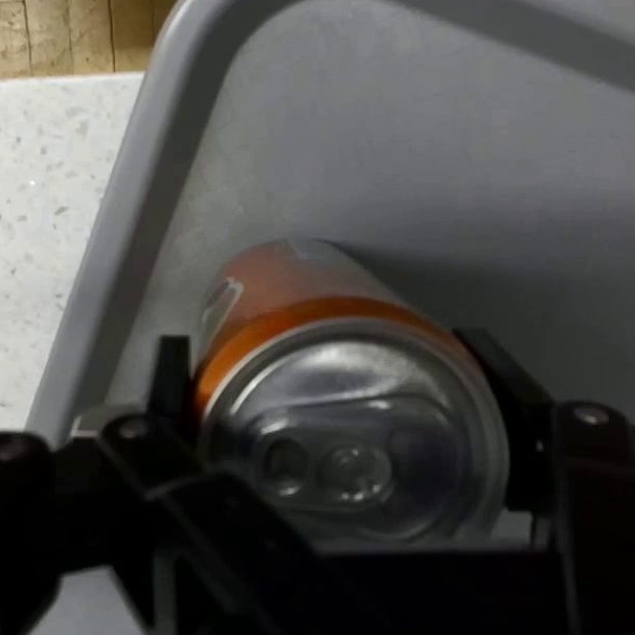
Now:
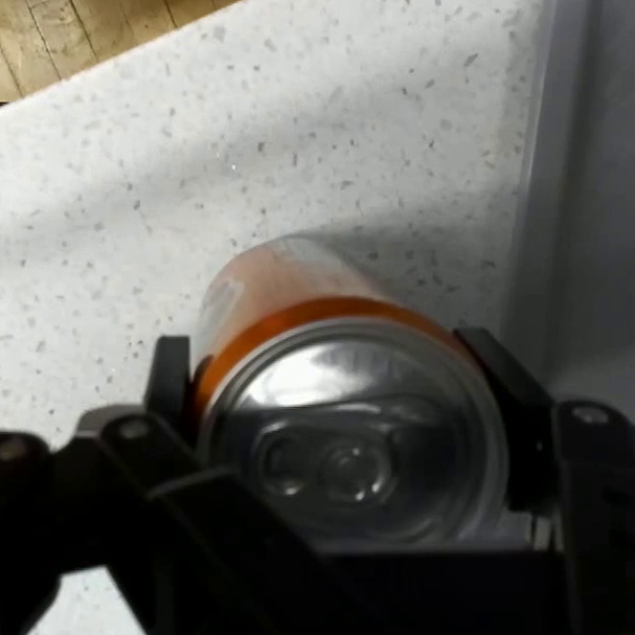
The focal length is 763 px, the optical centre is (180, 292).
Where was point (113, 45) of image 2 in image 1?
[50, 65]
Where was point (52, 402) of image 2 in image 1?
out of view
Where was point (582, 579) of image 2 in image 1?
on the gripper
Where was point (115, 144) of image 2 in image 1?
out of view
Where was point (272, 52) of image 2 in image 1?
out of view
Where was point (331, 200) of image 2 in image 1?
out of view
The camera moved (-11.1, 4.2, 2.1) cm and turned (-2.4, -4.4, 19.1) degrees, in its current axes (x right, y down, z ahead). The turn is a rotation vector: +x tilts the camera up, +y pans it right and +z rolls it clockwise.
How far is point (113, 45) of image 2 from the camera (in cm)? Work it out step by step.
Same point in image 1: (50, 65)
Lens distortion: small
Corrected for the turn = (50, 65) rotated by (2.4, 4.4, -19.1) degrees = (35, 79)
Shift in x = 35 - 113 = -78 px
Pixels from centre = 35 - 180 = -145 px
Depth = (focal length * move right - pixels from centre * move ahead) / shift = (763 * (-11.1) - (-145) * 2.1) / (-78) = (-8469.3 - (-304.5)) / (-78) = -8164.8 / (-78) = 104.7 cm
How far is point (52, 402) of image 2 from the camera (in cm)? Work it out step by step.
Same point in image 1: out of view, so can't triangulate
Depth by eye ≈ 25.6 cm
